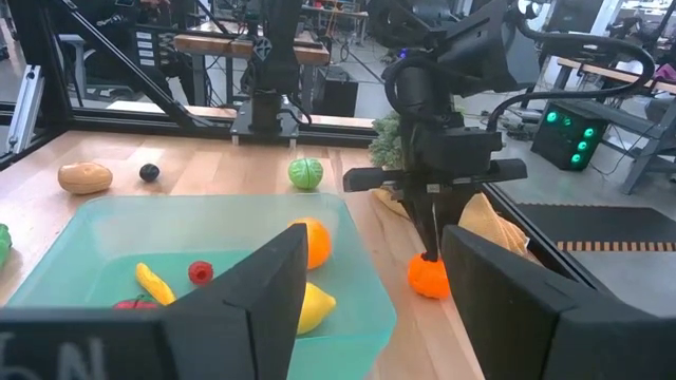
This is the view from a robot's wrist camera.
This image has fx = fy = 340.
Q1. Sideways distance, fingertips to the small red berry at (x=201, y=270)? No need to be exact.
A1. 0.14 m left.

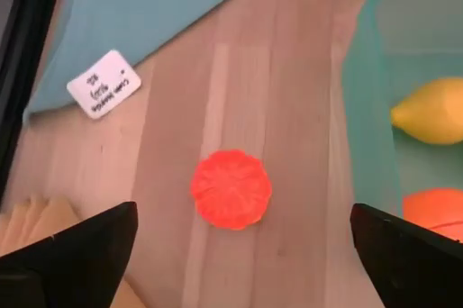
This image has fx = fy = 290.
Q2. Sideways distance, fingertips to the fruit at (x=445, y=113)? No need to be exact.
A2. 0.13 m right.

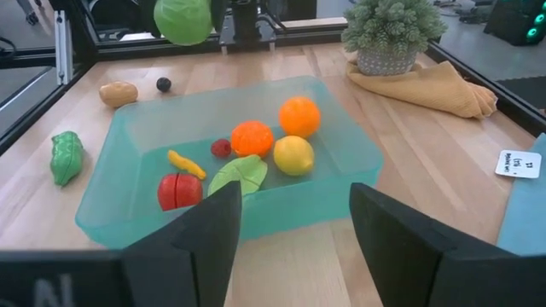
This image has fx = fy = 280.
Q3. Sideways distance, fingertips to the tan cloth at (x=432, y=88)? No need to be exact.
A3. 0.23 m right.

